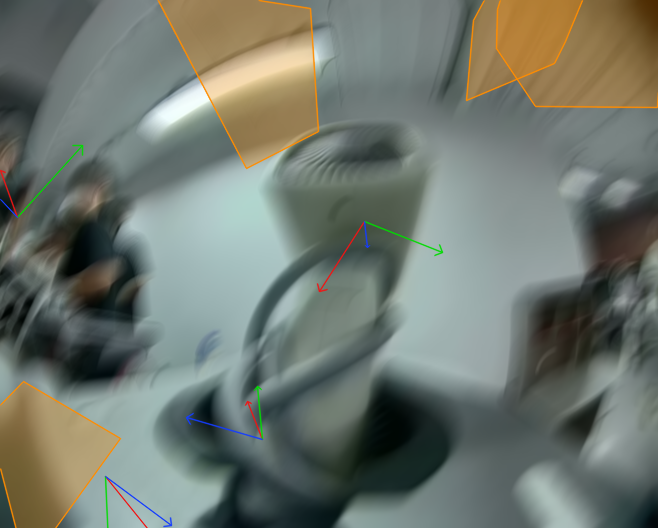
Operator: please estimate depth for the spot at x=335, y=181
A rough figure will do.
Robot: 69 mm.
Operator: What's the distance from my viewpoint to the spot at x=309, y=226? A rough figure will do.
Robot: 85 mm.
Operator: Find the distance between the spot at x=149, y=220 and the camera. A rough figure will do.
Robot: 1413 mm.
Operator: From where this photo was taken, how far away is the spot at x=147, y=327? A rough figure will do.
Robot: 1287 mm.
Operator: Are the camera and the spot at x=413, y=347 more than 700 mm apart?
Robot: Yes.
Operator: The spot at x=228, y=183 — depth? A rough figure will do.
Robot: 1293 mm.
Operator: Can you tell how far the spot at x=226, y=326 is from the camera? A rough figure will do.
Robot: 1167 mm.
